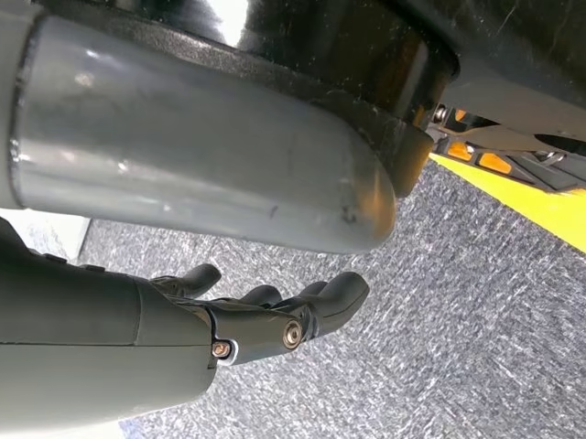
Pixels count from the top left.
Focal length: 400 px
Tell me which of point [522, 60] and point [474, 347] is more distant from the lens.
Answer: Point [474, 347]
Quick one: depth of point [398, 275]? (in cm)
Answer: 53 cm
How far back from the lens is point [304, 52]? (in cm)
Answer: 6 cm
